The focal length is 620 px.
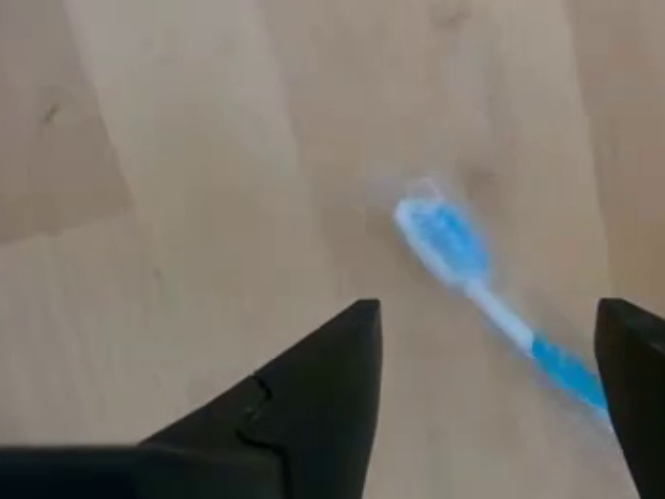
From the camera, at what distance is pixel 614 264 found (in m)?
0.199

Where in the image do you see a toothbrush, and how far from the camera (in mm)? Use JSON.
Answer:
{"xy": [487, 304], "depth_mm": 186}

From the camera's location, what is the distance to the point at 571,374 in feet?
0.640

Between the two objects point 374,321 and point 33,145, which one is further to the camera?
point 33,145

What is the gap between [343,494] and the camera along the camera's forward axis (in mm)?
81

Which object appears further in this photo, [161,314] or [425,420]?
[425,420]

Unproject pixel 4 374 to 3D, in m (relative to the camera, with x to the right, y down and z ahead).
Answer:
(-0.082, 0.031, 0.170)

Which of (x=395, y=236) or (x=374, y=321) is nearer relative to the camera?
(x=374, y=321)

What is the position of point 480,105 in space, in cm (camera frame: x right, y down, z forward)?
(4.5, -4.4, 18.1)

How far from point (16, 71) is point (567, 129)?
154 millimetres

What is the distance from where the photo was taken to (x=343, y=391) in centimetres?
7.8

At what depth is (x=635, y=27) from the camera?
0.186 metres

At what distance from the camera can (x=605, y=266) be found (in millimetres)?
199

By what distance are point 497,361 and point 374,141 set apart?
0.083 meters

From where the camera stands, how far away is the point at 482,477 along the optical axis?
0.667 feet

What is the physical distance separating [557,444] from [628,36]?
142 millimetres

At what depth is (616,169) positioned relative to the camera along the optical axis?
193 millimetres

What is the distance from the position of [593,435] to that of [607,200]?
0.277 ft
